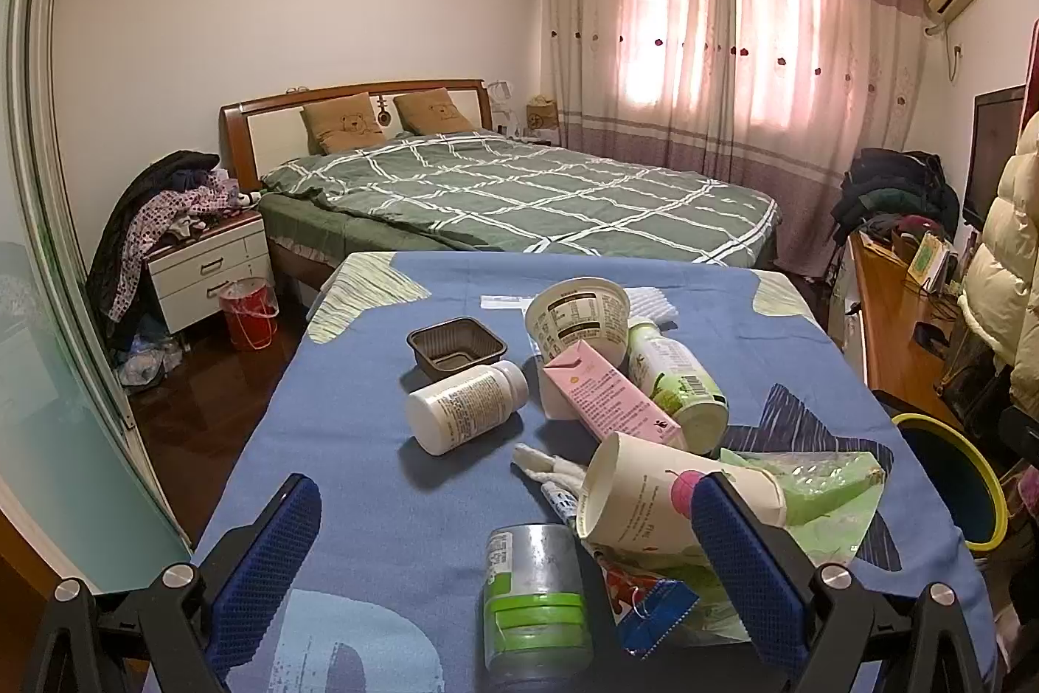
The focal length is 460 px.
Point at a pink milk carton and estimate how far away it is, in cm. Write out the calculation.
Position in the image: (607, 401)
Edge pixels: (591, 433), (634, 386)
Span in pixels = sqrt((634 - 591)^2 + (433 - 386)^2) = 64 px
Real span: about 4.1 cm
Distance = focal length * real span / span in pixels = 460 * 4.1 / 64 = 29.5 cm
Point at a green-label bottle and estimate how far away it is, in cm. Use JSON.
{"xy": [677, 379], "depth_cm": 30.8}
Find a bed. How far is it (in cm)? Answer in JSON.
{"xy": [518, 202], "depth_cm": 156.1}
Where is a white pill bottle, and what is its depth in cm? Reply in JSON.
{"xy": [463, 409], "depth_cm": 30.3}
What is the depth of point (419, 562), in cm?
24.4
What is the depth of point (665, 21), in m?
2.443
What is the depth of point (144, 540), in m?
0.598
